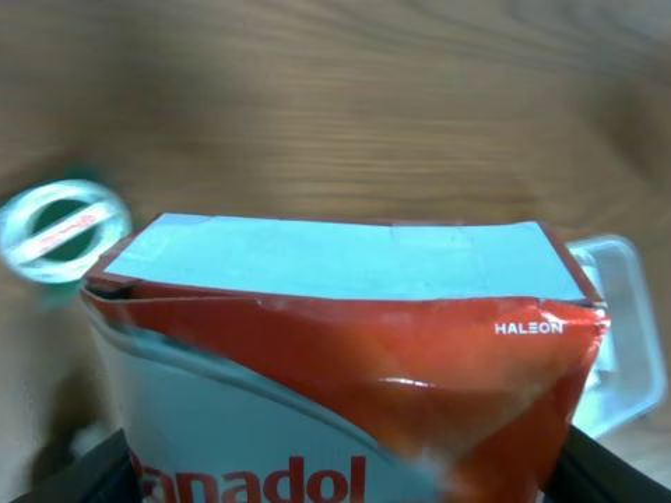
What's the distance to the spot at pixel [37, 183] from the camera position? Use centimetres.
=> Approx. 27.6cm.
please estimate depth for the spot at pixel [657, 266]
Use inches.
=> Approx. 21.1in.
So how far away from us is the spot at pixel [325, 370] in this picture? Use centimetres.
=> Approx. 5.8cm.
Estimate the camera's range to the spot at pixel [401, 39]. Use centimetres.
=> Approx. 41.8cm.
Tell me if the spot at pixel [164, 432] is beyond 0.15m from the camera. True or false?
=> False.
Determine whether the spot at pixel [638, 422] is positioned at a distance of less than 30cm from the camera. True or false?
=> False.
